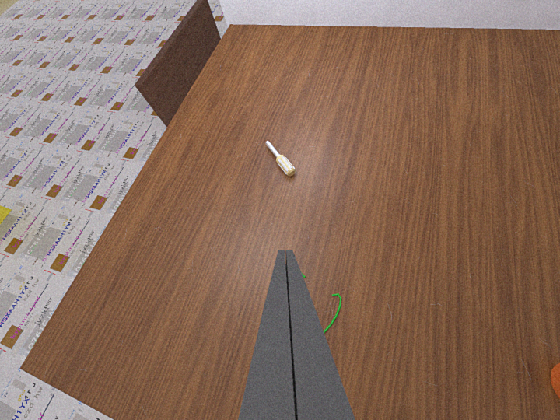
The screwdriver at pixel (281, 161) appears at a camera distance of 49.7 centimeters.
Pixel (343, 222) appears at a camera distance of 44.3 centimeters.
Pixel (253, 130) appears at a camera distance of 57.1 centimeters.
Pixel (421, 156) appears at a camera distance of 47.7 centimeters.
